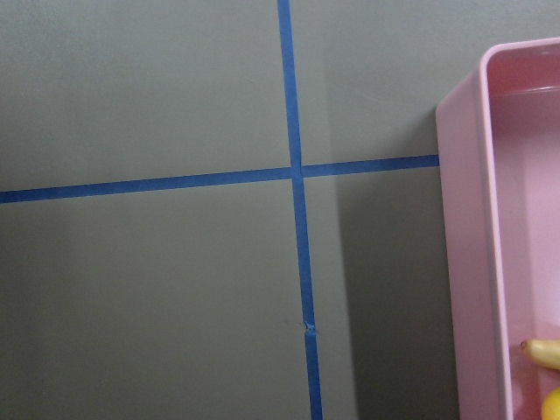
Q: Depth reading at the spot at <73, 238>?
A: 13.9 inches.
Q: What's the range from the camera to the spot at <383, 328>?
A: 13.7 inches.
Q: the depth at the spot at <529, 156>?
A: 13.2 inches.
